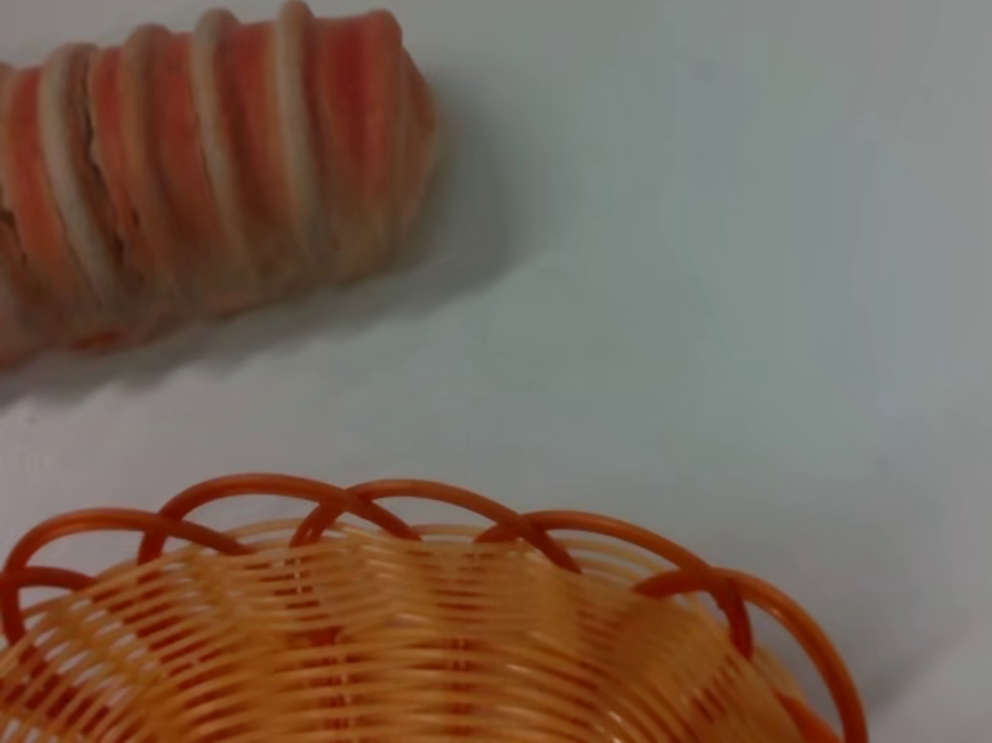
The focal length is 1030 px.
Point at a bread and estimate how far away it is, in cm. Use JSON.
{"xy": [208, 161], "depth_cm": 20.6}
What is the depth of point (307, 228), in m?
0.212
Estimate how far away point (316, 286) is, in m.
0.235
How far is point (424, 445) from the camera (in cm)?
22.4
